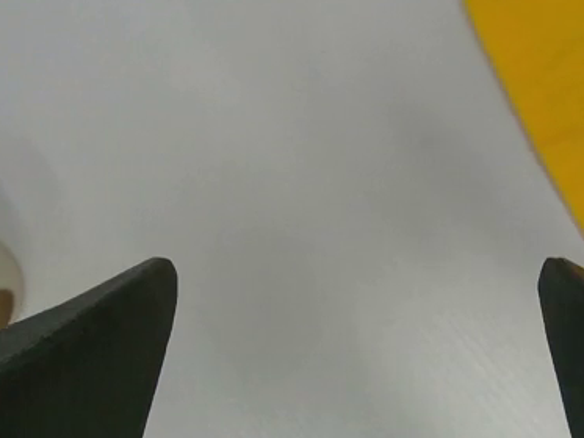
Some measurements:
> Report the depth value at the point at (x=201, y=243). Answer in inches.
13.6
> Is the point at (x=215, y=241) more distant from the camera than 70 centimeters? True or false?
false
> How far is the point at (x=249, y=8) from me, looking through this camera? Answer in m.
0.326
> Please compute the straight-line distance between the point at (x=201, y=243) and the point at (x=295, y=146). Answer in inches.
3.0
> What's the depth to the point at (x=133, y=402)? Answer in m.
0.130
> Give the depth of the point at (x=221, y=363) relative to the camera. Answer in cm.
34.4
